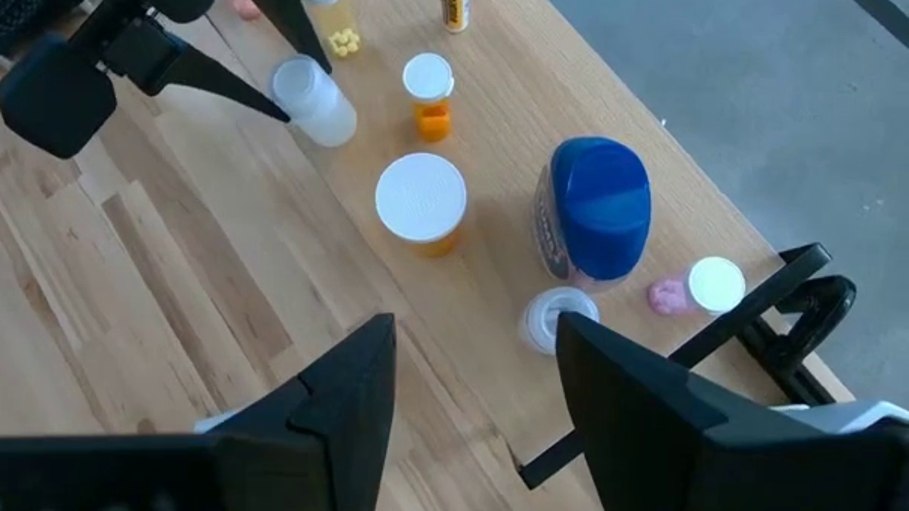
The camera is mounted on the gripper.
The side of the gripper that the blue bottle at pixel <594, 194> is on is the right.
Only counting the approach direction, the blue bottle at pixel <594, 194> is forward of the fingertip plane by 11 cm.
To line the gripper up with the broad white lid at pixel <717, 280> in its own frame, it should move 12 cm right and 4 cm down.
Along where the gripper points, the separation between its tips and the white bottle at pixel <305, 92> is 19 cm.
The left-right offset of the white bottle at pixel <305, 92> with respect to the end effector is 8 cm left.
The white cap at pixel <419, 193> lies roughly 14 cm from the fingertips.
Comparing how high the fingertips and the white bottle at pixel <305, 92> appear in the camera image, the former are lower.
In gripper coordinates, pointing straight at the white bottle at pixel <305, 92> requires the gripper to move up.
